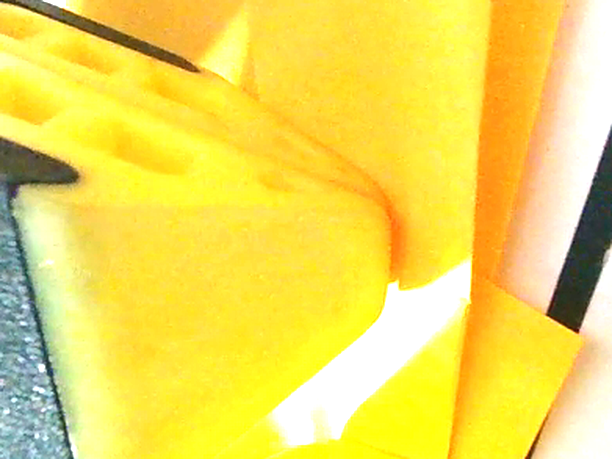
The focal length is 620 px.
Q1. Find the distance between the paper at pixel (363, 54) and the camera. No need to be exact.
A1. ~7 cm

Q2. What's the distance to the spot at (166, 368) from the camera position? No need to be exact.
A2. ~6 cm

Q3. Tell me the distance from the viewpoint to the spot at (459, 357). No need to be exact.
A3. ~7 cm

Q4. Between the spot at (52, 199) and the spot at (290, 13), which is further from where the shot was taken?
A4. The spot at (290, 13)

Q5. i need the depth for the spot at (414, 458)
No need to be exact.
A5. ~8 cm

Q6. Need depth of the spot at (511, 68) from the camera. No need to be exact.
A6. ~6 cm

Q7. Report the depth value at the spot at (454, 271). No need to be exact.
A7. ~7 cm

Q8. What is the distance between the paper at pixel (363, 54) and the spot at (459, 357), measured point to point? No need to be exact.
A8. ~4 cm

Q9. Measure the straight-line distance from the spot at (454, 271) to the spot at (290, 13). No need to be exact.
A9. ~4 cm

